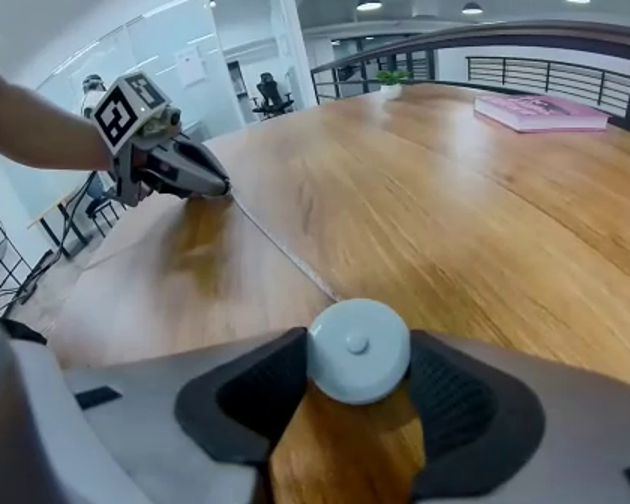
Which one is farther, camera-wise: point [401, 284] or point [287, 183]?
point [287, 183]
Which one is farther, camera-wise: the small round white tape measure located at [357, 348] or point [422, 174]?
point [422, 174]
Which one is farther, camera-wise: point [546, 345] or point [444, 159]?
point [444, 159]
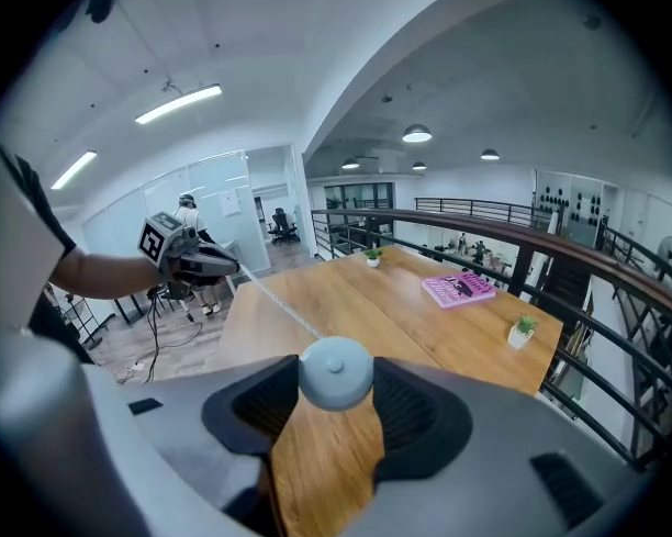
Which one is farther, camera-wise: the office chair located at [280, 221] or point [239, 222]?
the office chair located at [280, 221]
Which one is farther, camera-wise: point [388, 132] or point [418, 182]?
point [418, 182]
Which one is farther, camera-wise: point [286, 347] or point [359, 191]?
point [359, 191]
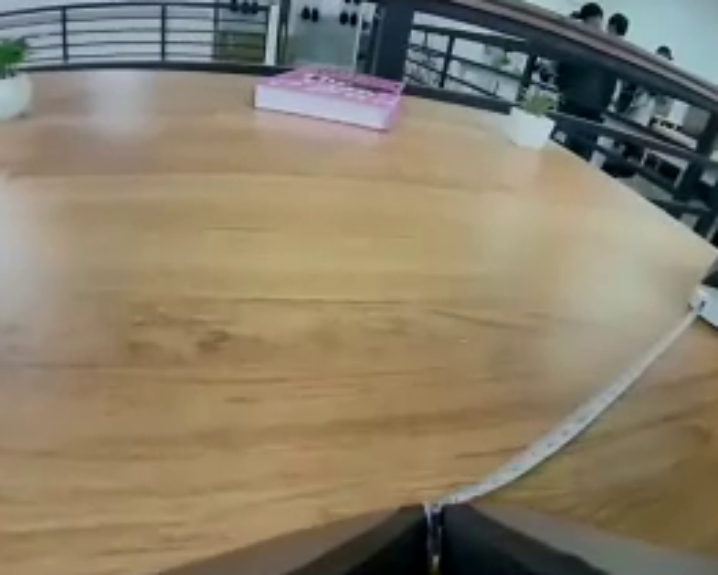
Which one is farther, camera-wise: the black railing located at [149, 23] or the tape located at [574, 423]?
the black railing
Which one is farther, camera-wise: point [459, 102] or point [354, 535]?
point [459, 102]
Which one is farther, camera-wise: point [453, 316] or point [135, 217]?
point [135, 217]
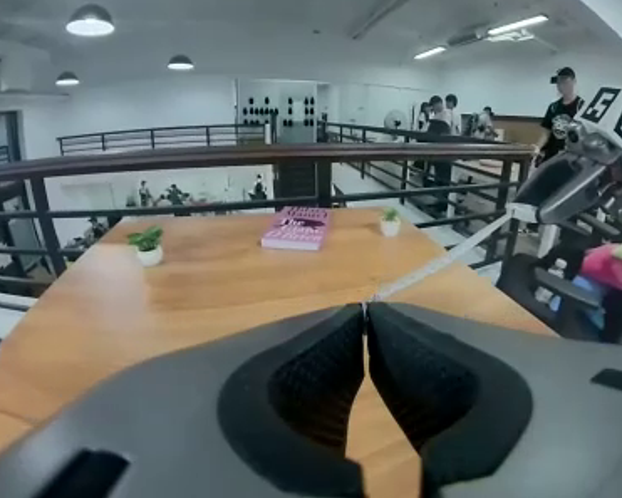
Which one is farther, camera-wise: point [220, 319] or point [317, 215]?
point [317, 215]
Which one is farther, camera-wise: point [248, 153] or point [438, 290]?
point [248, 153]
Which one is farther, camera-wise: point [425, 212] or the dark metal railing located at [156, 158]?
point [425, 212]
